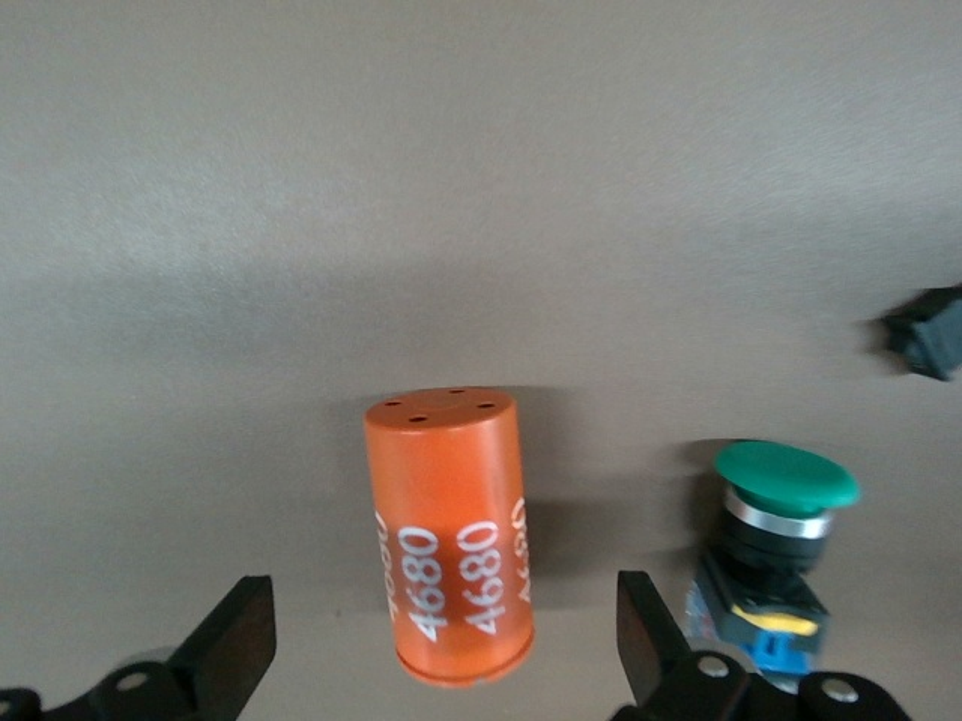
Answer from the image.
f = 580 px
Determine the 3D coordinates of the green-capped button in the camera frame, defined as x right, y down, z forward, and express them in cm. -> 8.9, 3.3, 16.9
The camera defines the axes x right, y down, z forward. What's the position of the orange cylinder relative to it in cm? -> -1.2, 2.1, 15.6
